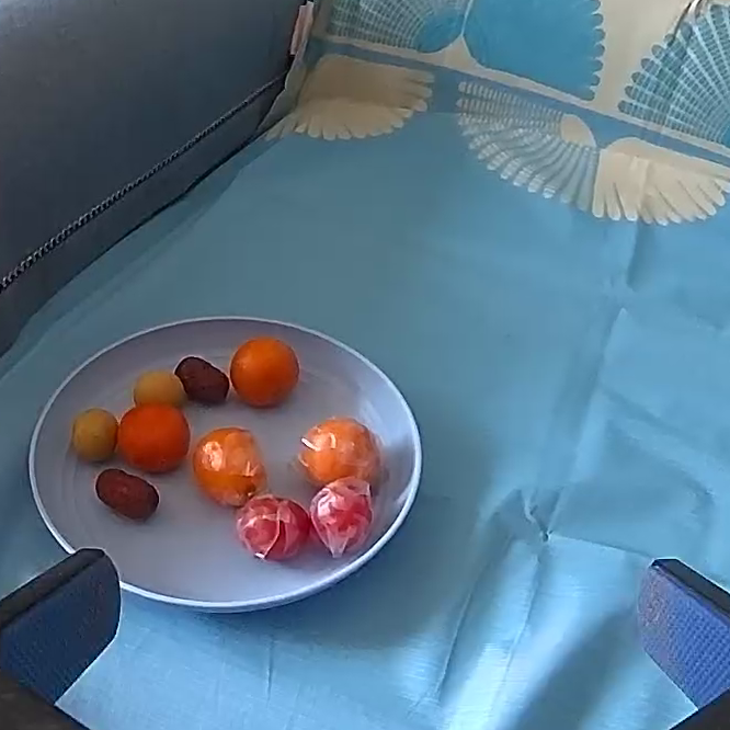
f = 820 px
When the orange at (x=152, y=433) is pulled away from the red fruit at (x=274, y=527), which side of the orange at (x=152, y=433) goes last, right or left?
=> Right
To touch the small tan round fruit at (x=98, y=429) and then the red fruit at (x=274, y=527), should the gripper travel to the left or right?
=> Right
